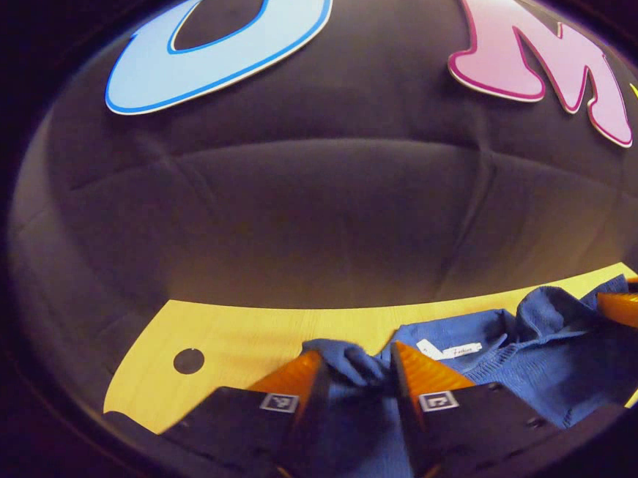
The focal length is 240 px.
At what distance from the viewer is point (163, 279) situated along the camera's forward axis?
1.070 ft

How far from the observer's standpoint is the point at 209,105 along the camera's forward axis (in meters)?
0.156

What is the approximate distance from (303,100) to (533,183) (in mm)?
258

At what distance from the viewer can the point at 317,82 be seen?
0.143 m

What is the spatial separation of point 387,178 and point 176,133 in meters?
0.212

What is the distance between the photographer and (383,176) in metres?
0.199

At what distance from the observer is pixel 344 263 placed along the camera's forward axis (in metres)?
0.265

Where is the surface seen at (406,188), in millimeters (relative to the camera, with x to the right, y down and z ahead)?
(81, -55, 204)

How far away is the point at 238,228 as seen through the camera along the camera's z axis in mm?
246

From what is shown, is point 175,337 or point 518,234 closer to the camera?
point 518,234

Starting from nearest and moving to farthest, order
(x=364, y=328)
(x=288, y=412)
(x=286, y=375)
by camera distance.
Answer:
(x=288, y=412), (x=286, y=375), (x=364, y=328)

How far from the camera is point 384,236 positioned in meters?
0.237

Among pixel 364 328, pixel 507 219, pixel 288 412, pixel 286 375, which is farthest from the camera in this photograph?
pixel 364 328

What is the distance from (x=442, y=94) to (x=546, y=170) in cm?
16.4

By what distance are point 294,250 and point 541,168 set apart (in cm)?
30.6

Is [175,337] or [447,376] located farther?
[175,337]

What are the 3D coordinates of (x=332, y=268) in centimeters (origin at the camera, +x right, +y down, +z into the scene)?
(1.6, 3.9, 27.0)

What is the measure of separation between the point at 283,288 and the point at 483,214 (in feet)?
0.875

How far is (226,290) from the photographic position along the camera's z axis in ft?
1.038

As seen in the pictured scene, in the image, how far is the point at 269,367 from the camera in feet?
0.812

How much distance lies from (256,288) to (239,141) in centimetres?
21.2

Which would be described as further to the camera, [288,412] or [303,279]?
[303,279]

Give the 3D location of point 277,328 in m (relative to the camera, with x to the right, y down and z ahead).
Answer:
(-0.062, 0.142, 0.306)
